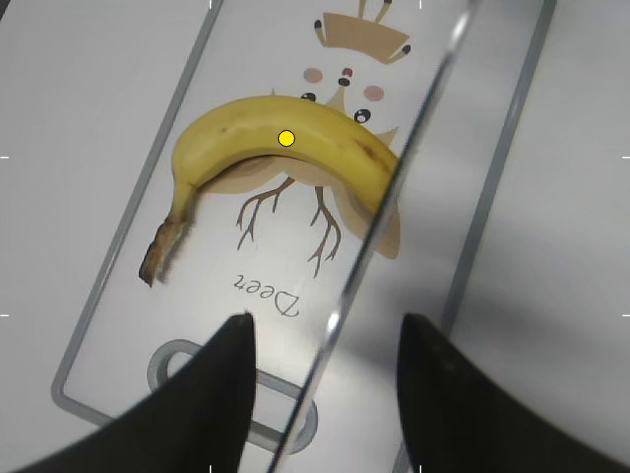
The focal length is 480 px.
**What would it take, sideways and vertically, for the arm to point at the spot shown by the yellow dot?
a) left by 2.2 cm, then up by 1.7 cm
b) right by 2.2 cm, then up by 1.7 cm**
a

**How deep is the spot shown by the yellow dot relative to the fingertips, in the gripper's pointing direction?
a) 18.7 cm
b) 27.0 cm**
a

